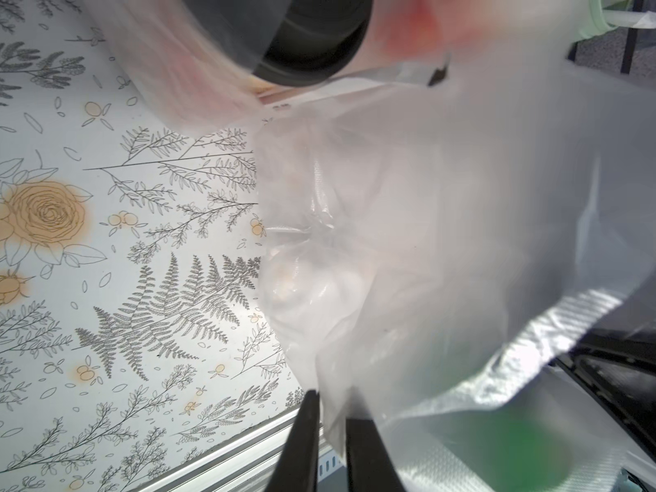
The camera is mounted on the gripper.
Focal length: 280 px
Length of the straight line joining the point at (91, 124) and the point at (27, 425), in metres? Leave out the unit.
0.223
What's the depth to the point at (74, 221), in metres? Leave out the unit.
0.208
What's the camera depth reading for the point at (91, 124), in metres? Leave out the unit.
0.203
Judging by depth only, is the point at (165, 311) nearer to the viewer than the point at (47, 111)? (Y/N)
N
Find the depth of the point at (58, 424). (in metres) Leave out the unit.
0.225
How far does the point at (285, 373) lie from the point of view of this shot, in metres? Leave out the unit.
0.333
